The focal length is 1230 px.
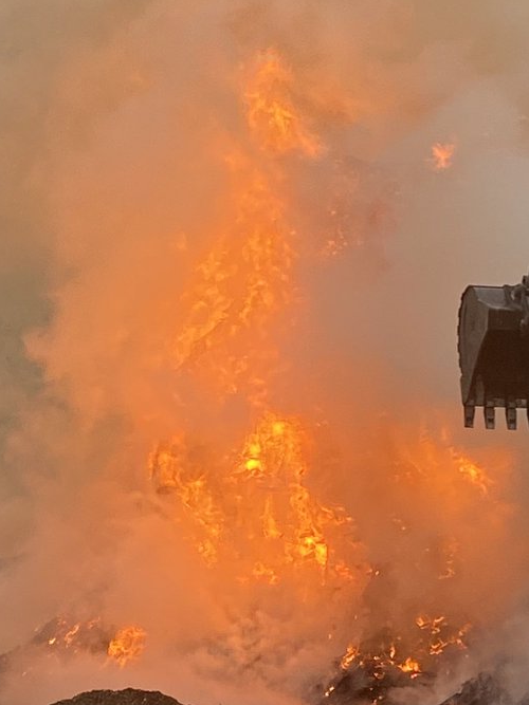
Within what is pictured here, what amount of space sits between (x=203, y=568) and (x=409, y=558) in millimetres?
4765

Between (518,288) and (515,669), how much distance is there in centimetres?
910

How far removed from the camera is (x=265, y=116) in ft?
104

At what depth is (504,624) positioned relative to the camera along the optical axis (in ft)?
84.8

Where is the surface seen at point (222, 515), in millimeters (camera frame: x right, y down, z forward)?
(-1013, 3913, 29795)

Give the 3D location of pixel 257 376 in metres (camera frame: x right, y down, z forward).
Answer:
(-0.17, 0.59, 30.10)

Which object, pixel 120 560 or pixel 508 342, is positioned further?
pixel 120 560

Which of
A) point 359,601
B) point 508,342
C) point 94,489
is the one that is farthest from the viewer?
point 94,489

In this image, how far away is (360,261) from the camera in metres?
30.4

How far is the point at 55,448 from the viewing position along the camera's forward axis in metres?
37.1

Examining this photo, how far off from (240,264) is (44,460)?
10745 millimetres

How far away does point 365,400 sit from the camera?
29.7 m

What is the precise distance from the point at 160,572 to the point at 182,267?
25.5 feet

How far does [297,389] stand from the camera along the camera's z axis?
2999 centimetres

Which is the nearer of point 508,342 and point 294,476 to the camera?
point 508,342

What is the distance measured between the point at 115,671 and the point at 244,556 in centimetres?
416

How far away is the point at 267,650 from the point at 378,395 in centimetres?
651

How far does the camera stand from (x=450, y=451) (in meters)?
29.3

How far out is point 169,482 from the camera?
30852 mm

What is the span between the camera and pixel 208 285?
3091 cm

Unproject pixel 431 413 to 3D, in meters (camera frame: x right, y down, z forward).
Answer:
(3.92, 1.44, 29.33)

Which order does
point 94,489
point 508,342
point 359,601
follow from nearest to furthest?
point 508,342
point 359,601
point 94,489
